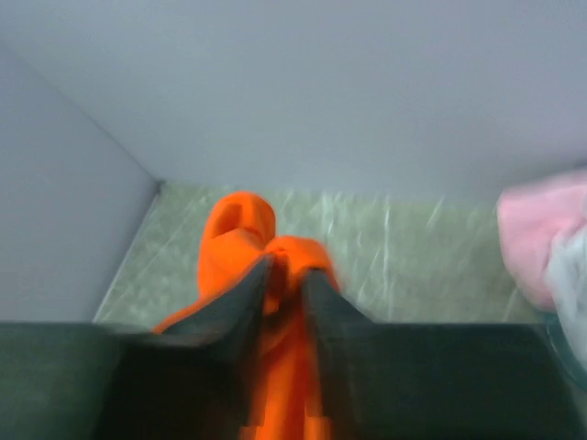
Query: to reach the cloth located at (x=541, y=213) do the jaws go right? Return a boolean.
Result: true
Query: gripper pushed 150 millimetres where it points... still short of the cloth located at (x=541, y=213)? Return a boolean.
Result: true
